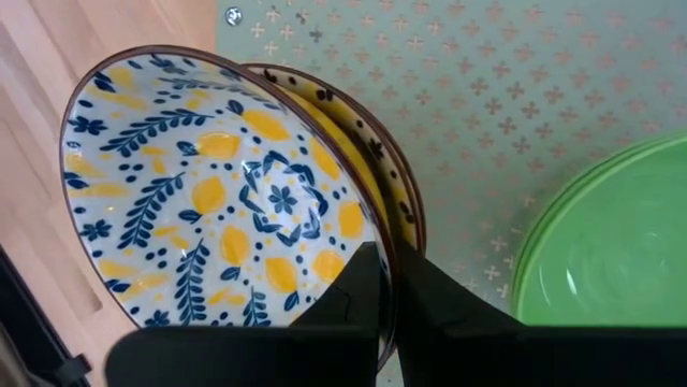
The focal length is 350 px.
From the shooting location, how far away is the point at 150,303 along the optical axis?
5.81 inches

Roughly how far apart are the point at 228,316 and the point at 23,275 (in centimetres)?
44.5

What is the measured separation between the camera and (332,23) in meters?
0.165

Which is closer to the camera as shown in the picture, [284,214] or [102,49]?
[284,214]

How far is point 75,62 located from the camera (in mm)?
356

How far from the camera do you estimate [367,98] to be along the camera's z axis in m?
0.167

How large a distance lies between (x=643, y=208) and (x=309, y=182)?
5.46 inches

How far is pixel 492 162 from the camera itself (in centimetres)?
15.9

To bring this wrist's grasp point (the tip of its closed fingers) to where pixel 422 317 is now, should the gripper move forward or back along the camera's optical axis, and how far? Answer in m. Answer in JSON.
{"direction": "back", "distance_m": 0.041}

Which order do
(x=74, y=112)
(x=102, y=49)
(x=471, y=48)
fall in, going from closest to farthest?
(x=74, y=112)
(x=471, y=48)
(x=102, y=49)

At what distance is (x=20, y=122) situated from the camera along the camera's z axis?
1.281 feet

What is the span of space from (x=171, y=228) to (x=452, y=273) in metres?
0.134

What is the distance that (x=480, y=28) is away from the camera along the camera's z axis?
0.494 feet

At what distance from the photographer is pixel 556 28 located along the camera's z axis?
0.144 metres

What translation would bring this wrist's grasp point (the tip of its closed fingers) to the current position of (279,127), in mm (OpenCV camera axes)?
(-35, -44, 21)

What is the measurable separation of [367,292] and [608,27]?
15.0cm

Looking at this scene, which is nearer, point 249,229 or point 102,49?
point 249,229

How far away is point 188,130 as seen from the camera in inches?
5.62

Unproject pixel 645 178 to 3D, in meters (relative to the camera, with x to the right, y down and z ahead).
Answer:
(0.122, -0.007, 0.141)

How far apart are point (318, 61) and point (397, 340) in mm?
132

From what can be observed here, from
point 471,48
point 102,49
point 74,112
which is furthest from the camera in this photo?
point 102,49

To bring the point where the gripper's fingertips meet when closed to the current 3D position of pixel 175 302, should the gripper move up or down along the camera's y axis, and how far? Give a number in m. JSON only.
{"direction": "down", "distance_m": 0.028}

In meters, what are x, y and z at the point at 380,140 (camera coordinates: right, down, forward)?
(0.010, -0.016, 0.101)

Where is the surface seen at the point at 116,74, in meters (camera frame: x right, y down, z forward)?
(-0.076, -0.040, 0.115)

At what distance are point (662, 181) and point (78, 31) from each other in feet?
1.558

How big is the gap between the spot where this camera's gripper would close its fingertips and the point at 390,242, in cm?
2.3

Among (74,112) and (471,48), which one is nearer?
(74,112)
